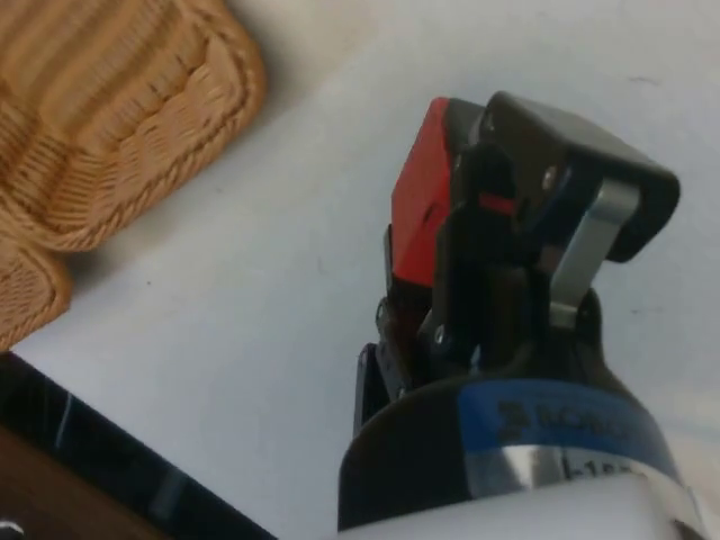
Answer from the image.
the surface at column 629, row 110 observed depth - 36.0 cm.
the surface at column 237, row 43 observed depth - 31.2 cm.
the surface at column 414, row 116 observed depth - 38.3 cm.
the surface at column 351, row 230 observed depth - 44.4 cm.
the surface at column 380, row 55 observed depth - 36.4 cm.
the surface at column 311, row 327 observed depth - 51.0 cm.
